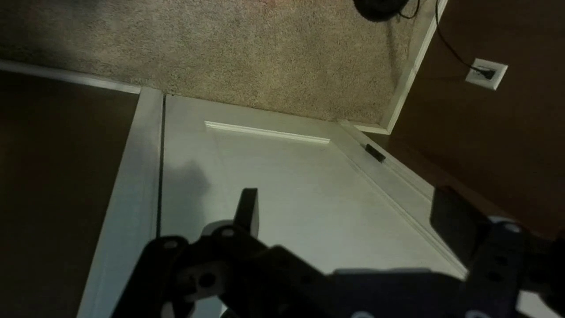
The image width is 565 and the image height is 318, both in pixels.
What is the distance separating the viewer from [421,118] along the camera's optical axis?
1.101 m

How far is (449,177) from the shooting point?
0.956 m

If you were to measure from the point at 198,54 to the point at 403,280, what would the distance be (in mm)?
968

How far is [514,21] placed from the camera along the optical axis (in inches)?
33.33

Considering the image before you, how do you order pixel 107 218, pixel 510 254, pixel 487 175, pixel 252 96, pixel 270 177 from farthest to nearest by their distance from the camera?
pixel 252 96, pixel 487 175, pixel 270 177, pixel 107 218, pixel 510 254

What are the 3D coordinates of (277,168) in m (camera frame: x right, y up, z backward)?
(-0.017, -0.017, -0.741)

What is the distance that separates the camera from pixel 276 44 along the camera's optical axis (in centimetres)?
99.9

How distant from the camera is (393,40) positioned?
1.105m

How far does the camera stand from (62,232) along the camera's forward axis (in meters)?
0.408

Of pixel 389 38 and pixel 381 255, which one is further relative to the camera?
pixel 389 38

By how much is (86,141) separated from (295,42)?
661mm

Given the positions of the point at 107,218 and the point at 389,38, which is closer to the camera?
the point at 107,218

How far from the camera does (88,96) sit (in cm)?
80.4

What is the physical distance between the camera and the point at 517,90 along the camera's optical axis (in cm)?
81.9

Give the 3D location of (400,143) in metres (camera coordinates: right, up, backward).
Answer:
(0.411, 0.062, -1.151)

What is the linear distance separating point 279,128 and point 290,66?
229 millimetres

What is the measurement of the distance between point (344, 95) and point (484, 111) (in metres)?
0.433

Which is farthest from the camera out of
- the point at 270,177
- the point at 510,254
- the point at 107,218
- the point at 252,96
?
the point at 252,96

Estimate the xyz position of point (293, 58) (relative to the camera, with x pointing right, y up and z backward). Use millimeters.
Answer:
(27, 326, -1035)

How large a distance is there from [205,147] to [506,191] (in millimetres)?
750

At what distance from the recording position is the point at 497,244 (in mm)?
101

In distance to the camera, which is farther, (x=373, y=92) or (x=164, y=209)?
(x=373, y=92)

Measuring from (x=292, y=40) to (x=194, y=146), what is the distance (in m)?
0.498
